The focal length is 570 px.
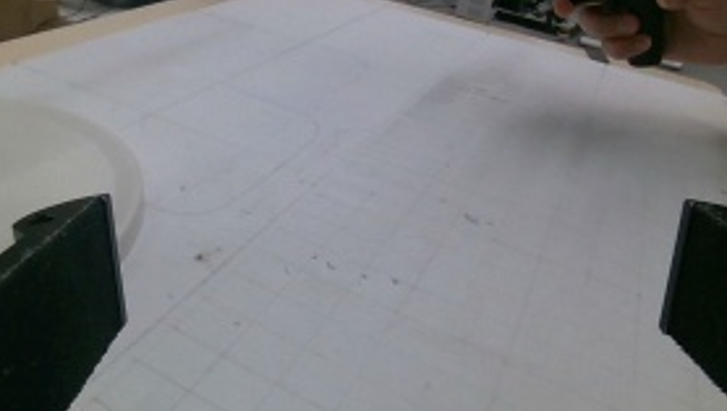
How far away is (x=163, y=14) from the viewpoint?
1.805ft

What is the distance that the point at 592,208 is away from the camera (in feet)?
1.16

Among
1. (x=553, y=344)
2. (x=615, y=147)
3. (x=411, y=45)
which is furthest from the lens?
(x=411, y=45)

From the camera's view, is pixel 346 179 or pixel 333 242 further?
pixel 346 179

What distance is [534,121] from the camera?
1.505 feet

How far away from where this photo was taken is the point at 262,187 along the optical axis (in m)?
0.31

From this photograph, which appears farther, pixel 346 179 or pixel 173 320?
pixel 346 179

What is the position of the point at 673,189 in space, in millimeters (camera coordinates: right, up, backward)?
(209, 11, -394)

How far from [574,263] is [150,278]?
21.0 cm

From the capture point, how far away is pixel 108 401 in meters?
0.19

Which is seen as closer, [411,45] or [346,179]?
[346,179]

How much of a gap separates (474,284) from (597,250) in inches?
3.41

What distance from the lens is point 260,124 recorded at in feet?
1.25

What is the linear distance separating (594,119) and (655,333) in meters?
0.27

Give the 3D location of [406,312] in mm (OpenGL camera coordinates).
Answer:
(18, -46, -249)

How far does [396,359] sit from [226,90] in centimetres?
26.8

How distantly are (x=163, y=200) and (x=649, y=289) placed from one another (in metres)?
0.25

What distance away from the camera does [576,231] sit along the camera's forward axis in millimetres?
328

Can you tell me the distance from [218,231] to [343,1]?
0.51 metres

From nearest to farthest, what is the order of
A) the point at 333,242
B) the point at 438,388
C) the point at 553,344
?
the point at 438,388
the point at 553,344
the point at 333,242

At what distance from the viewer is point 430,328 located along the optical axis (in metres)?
0.24

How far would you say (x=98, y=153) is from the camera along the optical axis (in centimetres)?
30.1

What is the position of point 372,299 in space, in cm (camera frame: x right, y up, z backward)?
(0.4, -4.1, -25.3)
